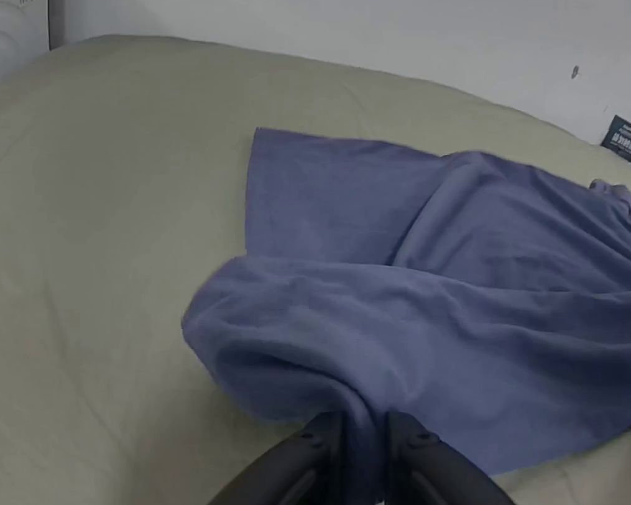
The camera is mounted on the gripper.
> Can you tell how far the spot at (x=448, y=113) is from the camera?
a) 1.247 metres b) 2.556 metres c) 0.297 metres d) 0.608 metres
d
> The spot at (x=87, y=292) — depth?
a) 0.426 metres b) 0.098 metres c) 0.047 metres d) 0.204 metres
d
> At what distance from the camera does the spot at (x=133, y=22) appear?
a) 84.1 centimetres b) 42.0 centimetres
a
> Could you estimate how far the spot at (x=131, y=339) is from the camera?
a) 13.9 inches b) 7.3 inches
b
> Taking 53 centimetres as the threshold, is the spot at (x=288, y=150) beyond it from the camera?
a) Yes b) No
b
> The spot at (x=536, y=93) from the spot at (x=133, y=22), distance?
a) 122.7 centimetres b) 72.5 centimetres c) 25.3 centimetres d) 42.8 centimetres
a
